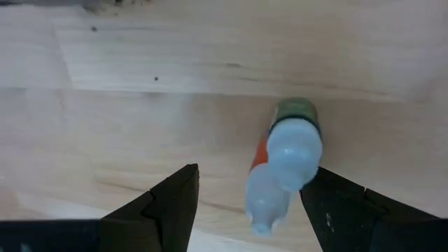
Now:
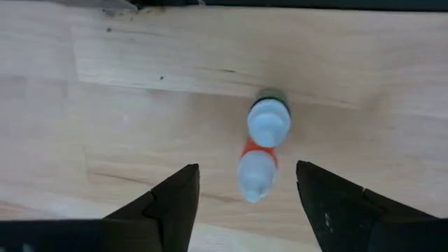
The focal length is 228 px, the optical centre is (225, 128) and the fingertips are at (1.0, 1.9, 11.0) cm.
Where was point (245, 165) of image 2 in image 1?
[254, 185]
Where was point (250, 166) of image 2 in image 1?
[259, 190]
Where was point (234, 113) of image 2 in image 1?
[246, 115]
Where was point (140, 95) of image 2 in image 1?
[136, 100]
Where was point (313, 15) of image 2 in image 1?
out of view
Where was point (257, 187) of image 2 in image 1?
[267, 219]
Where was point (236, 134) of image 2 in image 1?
[248, 140]
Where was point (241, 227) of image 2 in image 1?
[259, 241]
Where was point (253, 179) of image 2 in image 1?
[262, 206]
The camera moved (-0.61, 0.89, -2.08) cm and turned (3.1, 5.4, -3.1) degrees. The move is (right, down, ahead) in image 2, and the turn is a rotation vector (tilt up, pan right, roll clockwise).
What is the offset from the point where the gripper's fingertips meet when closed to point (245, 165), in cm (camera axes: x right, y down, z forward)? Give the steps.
Match in image 1: (254, 185)
Lens distortion: small
With the camera's turn undone = (254, 185) rotated by (-3.1, -5.4, 3.1) degrees = (229, 199)
Disparity in y = 199 - 165 = 34 px
Pixels from centre = 199 - 128 = 71 px
Depth = (focal length * move down - pixels from centre * move ahead) / disparity = (228 * 0.89 - 71 * (-2.08)) / 34 = (202.92 - (-147.68)) / 34 = 350.6 / 34 = 10.3 cm
Right of the camera = (x - centre x) * depth / focal length = (245 - 225) * 10.3 / 228 = 0.9 cm
Down from the camera = (y - centre y) * depth / focal length = (165 - 128) * 10.3 / 228 = 1.7 cm
From the fingertips = (right, down, depth) - fingertips = (0.9, 1.7, 10.3) - (1.0, 1.9, 11.0) = (-0.1, -0.2, -0.7) cm
Between the fingers? yes
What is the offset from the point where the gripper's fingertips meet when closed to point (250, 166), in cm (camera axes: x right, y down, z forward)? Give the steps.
Match in image 1: (259, 190)
Lens distortion: small
With the camera's turn undone = (259, 190) rotated by (-3.1, -5.4, 3.1) degrees = (234, 204)
Disparity in y = 204 - 166 = 38 px
Pixels from centre = 204 - 128 = 76 px
Depth = (focal length * move down - pixels from centre * move ahead) / disparity = (228 * 0.89 - 76 * (-2.08)) / 38 = (202.92 - (-158.08)) / 38 = 361 / 38 = 9.5 cm
Right of the camera = (x - centre x) * depth / focal length = (250 - 225) * 9.5 / 228 = 1.0 cm
Down from the camera = (y - centre y) * depth / focal length = (166 - 128) * 9.5 / 228 = 1.6 cm
From the fingertips = (right, down, depth) - fingertips = (1.0, 1.6, 9.5) - (1.0, 1.9, 11.0) = (0.0, -0.3, -1.5) cm
Between the fingers? yes
